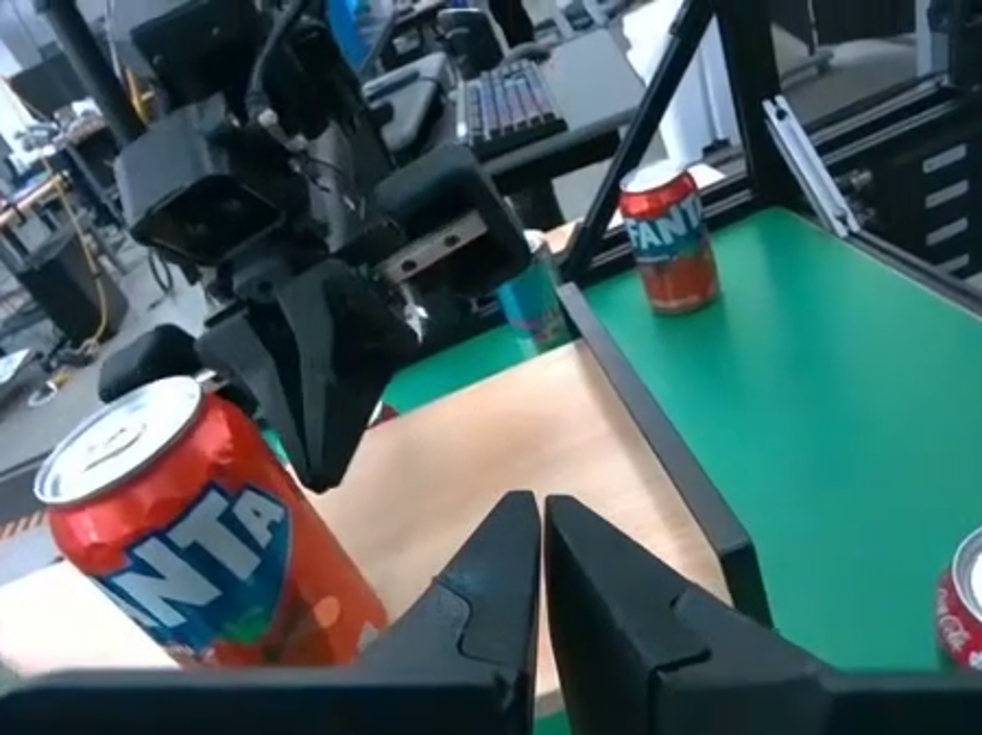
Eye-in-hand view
Would a camera move just long enough to touch the canned beverage near (186, 522) be too short to touch the slim can near (660, 203)? yes
Would it be accurate to say the canned beverage near (186, 522) is farther from the camera than the slim can near (660, 203)? no
If the photo were rotated 180 degrees, which side of the canned beverage near (186, 522) would the slim can near (660, 203) be on, right or left? left
If a laser dot intended for the slim can near (660, 203) fell on the canned beverage near (186, 522), would the dot be off to the left or right of where it should be? left
